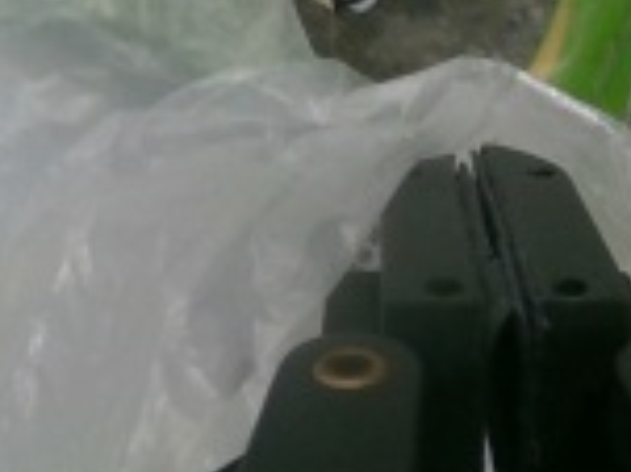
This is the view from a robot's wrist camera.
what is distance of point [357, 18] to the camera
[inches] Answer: 7
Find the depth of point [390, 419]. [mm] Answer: 67
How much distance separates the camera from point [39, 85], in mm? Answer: 177
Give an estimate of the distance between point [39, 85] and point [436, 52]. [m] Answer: 0.08
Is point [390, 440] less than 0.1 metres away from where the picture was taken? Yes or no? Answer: yes
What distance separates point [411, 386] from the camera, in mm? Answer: 71
